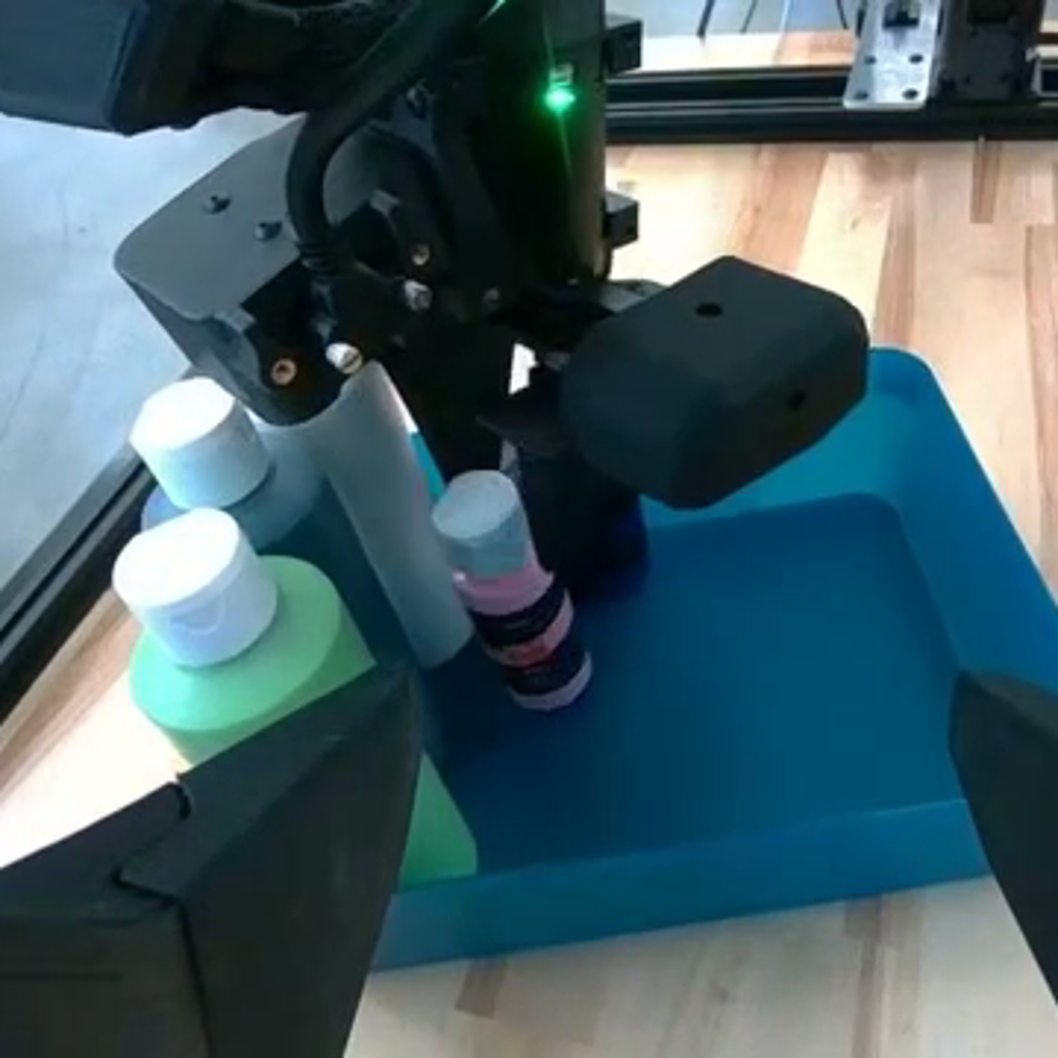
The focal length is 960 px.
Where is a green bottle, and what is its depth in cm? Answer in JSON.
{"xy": [251, 645], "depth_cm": 20.5}
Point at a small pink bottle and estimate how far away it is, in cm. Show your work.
Position in the image: (518, 603)
Edges: (470, 610), (549, 573)
Size in the image = √((549 - 470)² + (610 - 573)²) = 87 px
Real size ≈ 2.8 cm
Depth = focal length × real size / size in the image = 960 × 2.8 / 87 = 30.9 cm
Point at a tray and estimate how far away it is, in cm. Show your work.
Position in the image: (733, 789)
Edges: (418, 963), (1021, 548)
Size in the image = √((1021 - 418)² + (963 - 548)²) = 732 px
Real size ≈ 22.2 cm
Depth = focal length × real size / size in the image = 960 × 22.2 / 732 = 29.1 cm
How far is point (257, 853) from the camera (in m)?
0.07
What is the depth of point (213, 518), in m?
0.20
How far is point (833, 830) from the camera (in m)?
0.24
